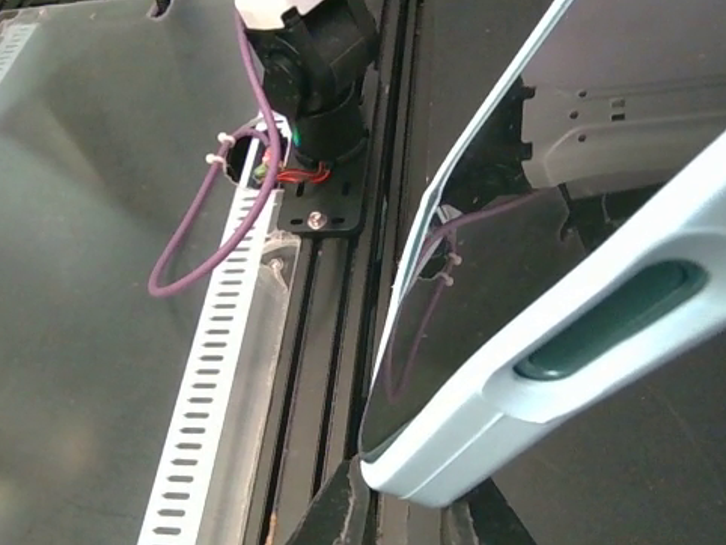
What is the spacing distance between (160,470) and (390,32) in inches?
18.84

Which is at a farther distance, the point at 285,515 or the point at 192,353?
the point at 192,353

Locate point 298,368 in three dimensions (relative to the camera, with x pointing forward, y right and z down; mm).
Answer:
(429, -46, 69)

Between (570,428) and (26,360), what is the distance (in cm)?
41.6

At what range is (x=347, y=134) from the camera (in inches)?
19.25

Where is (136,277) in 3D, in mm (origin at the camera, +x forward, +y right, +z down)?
(506, -191, 5)

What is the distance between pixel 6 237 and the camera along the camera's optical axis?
0.562 metres

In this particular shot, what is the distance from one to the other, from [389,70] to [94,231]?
0.319 meters

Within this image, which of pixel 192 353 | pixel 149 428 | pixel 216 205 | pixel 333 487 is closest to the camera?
pixel 333 487

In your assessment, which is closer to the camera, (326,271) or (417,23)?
(326,271)

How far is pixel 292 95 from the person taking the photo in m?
0.429

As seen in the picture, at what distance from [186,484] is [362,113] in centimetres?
34.6

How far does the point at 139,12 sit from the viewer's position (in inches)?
29.41

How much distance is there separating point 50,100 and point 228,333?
407mm

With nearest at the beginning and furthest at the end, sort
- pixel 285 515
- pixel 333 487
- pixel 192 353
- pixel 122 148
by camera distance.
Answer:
pixel 333 487, pixel 285 515, pixel 192 353, pixel 122 148

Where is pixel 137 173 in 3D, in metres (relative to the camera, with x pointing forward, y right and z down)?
(0.578, -0.216, -0.095)

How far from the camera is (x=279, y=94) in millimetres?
436

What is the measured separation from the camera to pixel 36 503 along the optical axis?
408mm

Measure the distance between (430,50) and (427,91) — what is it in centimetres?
6.3

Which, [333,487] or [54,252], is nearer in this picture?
[333,487]

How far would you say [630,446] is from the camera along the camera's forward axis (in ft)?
1.154

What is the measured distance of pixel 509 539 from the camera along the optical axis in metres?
0.064

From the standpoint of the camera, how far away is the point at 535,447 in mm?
363
